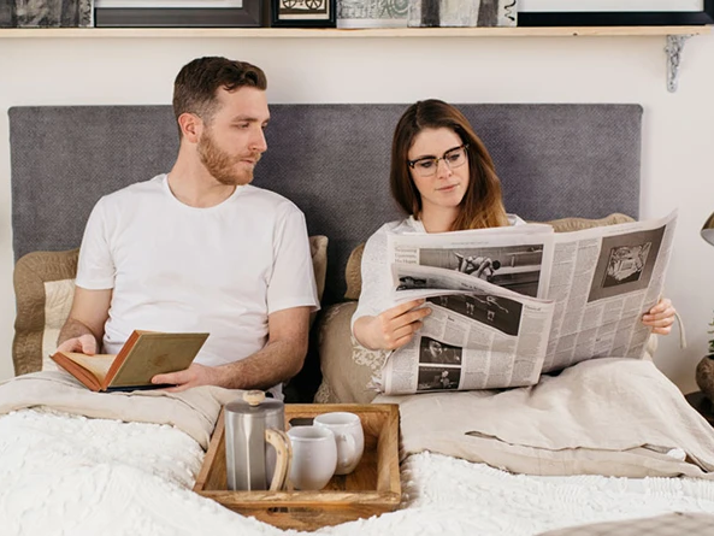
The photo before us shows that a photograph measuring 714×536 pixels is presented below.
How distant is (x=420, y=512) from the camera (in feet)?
4.48

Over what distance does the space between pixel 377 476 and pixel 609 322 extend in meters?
0.59

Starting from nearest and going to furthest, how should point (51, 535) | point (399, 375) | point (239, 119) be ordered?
point (51, 535) < point (399, 375) < point (239, 119)

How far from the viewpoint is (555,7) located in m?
2.44

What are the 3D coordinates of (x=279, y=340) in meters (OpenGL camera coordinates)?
(-0.18, -0.17, -2.19)

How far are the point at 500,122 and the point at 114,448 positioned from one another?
136 centimetres

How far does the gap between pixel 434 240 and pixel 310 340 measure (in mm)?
883

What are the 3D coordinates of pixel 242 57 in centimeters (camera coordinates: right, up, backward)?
(-31, 57, -249)

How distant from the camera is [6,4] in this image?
2.34 m

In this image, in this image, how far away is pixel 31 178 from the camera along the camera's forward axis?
2405mm

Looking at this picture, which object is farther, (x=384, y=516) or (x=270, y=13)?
(x=270, y=13)

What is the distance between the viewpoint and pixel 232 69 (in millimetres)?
2196

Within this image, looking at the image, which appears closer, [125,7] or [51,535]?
[51,535]

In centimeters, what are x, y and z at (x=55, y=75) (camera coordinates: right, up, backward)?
(-81, 52, -247)

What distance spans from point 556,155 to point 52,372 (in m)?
1.39

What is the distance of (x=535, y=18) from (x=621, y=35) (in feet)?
0.84

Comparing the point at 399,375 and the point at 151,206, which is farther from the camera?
the point at 151,206

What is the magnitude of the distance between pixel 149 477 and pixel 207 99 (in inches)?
43.7

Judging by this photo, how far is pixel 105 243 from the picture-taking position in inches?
88.9

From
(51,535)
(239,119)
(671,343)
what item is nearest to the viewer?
(51,535)

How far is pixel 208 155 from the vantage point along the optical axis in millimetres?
2212

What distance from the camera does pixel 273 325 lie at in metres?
2.22

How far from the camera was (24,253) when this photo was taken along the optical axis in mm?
2424
